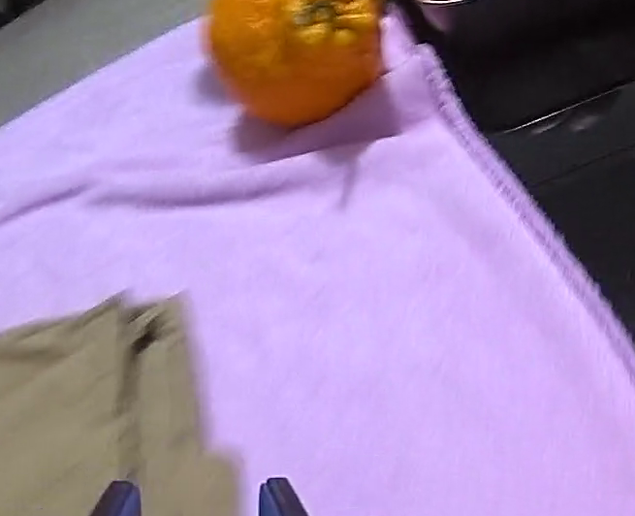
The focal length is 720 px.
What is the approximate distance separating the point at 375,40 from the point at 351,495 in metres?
0.211

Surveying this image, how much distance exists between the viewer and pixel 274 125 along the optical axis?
0.413m

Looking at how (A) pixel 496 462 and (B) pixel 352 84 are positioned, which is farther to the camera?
(B) pixel 352 84

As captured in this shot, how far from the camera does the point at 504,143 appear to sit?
1.113ft

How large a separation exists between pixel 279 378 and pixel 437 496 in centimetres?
8.8

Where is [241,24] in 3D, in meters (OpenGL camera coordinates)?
(-0.036, 0.119, -0.355)

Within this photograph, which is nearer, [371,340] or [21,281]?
[371,340]

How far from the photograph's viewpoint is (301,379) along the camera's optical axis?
11.43 inches

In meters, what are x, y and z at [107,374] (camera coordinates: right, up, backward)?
(-0.088, -0.049, -0.290)

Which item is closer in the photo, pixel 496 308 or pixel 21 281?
pixel 496 308

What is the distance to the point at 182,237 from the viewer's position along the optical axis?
383 mm

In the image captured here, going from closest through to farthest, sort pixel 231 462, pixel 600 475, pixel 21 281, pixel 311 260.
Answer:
pixel 600 475 → pixel 231 462 → pixel 311 260 → pixel 21 281

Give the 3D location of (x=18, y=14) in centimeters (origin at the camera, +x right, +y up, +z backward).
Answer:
(-97.8, 85.1, -220.3)

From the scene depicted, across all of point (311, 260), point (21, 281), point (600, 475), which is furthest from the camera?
point (21, 281)

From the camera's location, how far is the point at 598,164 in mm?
308

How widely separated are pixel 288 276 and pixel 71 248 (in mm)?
161

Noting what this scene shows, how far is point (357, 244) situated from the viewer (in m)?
0.328

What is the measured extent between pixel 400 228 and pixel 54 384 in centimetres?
16.9

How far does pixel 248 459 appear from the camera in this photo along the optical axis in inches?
10.78

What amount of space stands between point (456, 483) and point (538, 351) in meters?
0.059

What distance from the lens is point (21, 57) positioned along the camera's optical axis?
6.256 feet

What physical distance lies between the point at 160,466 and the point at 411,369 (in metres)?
0.103

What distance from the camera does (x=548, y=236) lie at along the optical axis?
11.36 inches
